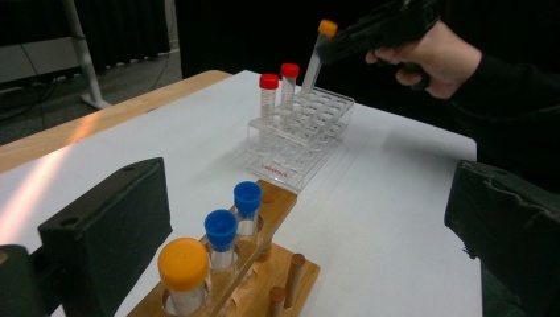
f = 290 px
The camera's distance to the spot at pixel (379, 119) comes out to 21 inches.
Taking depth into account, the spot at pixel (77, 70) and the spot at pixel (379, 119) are 88 inches apart.
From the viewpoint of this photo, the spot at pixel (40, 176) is 13 inches away.
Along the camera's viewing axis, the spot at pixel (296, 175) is 14 inches out.
